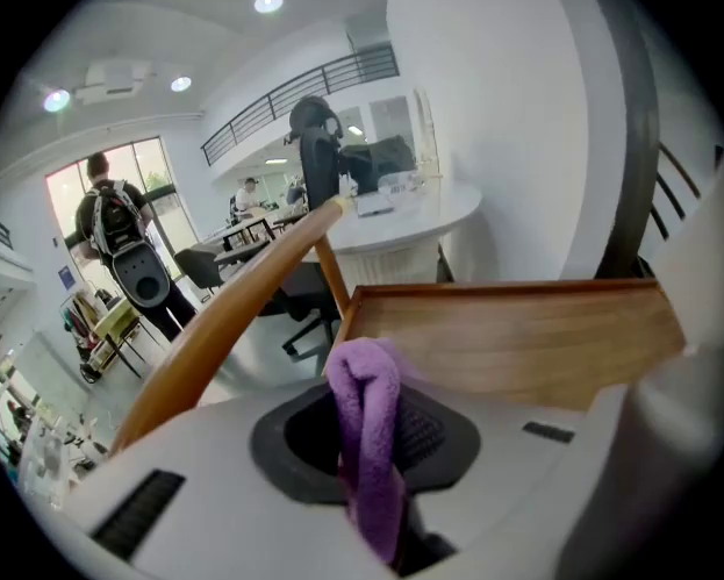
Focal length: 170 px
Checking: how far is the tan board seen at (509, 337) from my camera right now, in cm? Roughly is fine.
Roughly 15 cm

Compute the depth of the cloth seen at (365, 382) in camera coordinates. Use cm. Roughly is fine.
Roughly 8 cm

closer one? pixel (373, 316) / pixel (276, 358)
Pixel (373, 316)

